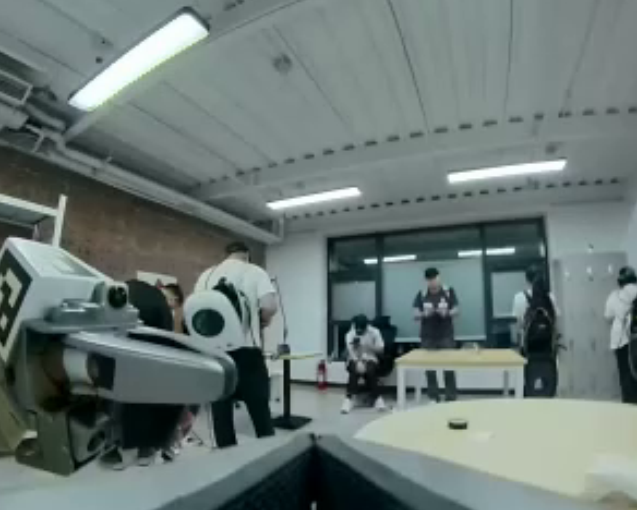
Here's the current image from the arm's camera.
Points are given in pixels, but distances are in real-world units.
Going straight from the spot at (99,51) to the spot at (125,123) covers 0.9 meters.
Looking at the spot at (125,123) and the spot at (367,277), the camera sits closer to the spot at (125,123).
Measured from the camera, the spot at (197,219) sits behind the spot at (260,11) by 2.9 meters.
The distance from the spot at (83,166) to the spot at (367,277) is 4.1 meters.
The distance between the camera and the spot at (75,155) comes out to 2.7 meters.
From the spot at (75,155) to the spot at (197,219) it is 1.9 meters.
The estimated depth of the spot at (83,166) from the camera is 2.8 meters.
